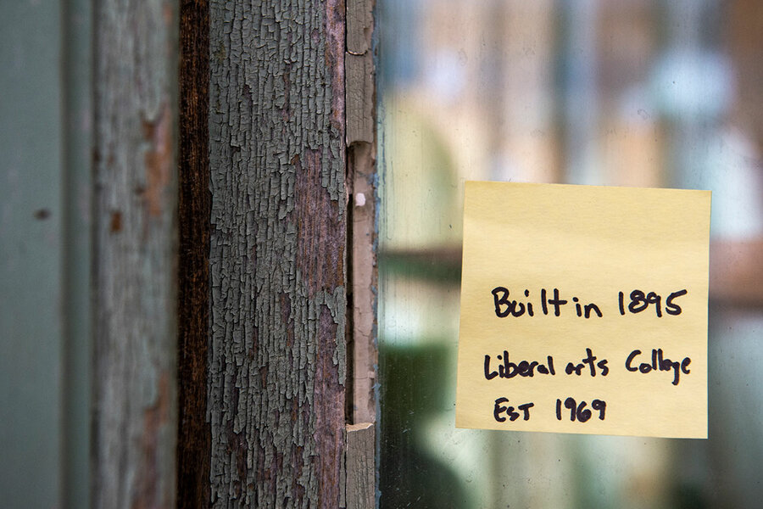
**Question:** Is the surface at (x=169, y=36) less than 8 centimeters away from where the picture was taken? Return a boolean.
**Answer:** False

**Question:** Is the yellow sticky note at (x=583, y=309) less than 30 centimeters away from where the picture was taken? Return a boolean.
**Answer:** True

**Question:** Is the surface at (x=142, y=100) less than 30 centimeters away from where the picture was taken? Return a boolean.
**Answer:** True

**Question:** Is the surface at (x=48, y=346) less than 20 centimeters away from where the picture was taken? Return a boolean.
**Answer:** True

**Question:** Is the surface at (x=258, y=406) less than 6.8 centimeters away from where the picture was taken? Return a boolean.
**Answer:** False

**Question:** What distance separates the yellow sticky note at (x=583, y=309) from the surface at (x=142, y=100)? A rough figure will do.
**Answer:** The Euclidean distance from the yellow sticky note at (x=583, y=309) to the surface at (x=142, y=100) measures 0.13 meters.

